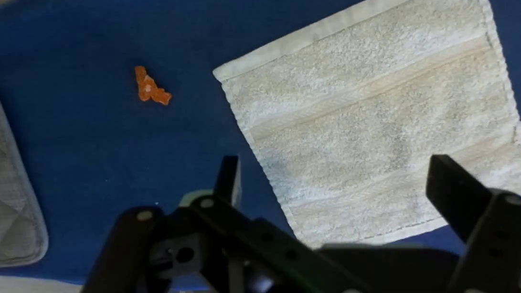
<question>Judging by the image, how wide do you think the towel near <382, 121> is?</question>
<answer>roughly 23.4 cm</answer>
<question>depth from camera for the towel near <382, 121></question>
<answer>roughly 32.2 cm</answer>
